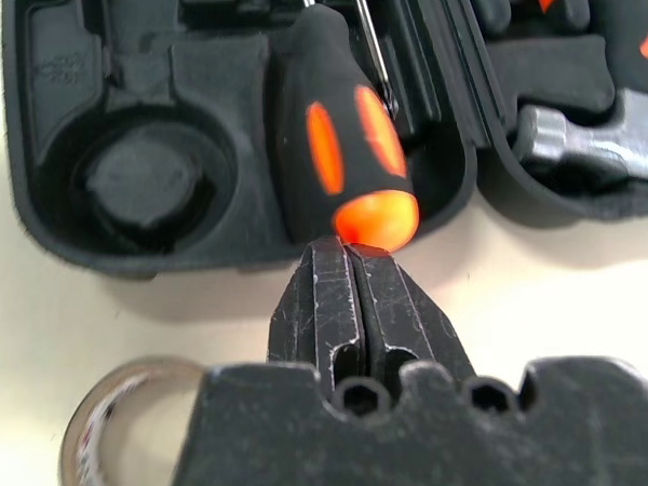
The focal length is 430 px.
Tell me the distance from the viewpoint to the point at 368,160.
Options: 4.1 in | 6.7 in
4.1 in
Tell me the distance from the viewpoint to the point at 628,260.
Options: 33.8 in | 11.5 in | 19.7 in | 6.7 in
6.7 in
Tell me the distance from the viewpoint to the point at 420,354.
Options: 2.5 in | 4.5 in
2.5 in
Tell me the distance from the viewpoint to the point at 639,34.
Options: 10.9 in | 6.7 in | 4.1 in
6.7 in
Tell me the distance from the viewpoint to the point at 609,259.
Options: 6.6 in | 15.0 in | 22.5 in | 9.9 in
6.6 in
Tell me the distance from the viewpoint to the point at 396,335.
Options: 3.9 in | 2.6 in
2.6 in
